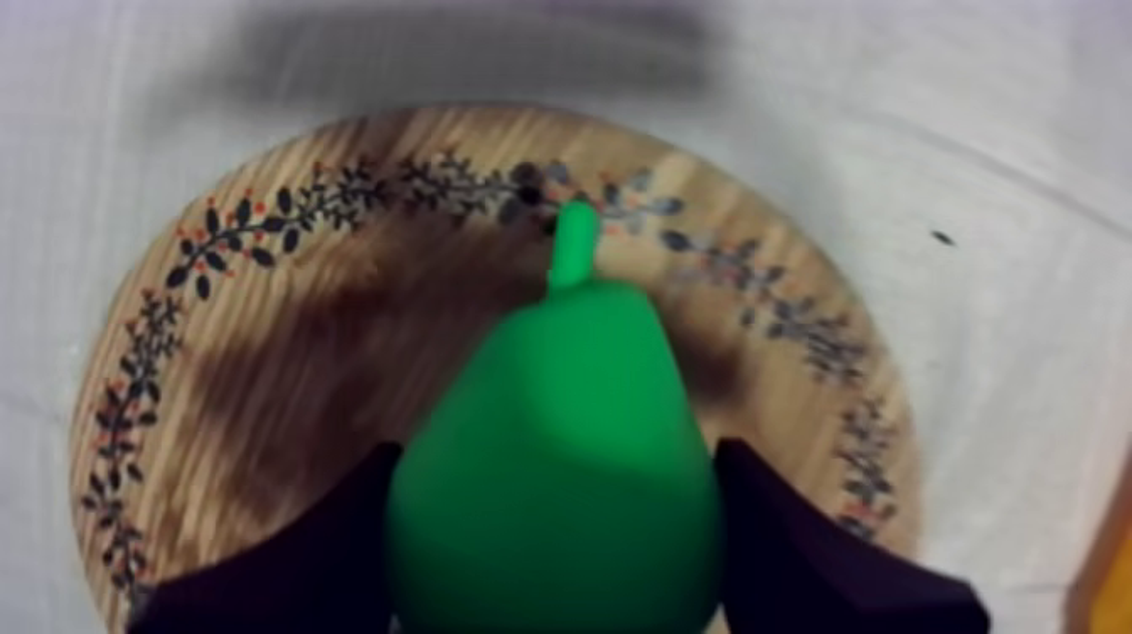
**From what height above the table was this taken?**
About 18.8 centimeters

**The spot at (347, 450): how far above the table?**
About 0.0 centimeters

